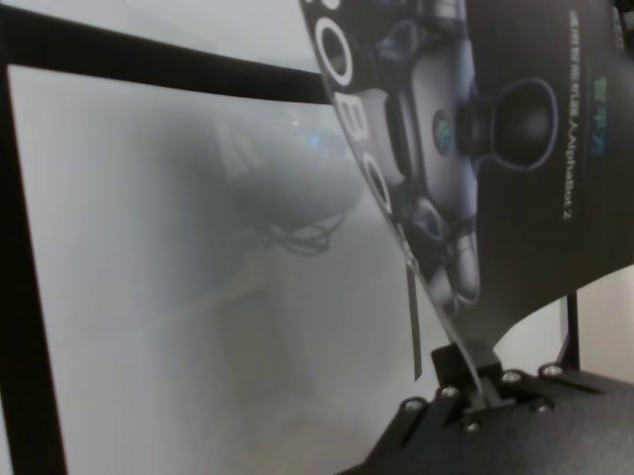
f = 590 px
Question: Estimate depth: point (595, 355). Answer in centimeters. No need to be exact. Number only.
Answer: 133

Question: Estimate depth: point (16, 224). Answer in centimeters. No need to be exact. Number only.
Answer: 16

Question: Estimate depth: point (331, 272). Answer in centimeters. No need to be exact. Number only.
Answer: 32

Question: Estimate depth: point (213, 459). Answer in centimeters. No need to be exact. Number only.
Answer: 23

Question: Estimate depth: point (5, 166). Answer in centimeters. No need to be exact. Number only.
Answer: 16

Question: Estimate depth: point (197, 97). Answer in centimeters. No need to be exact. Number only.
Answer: 22

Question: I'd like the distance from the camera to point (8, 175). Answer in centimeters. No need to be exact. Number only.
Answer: 16

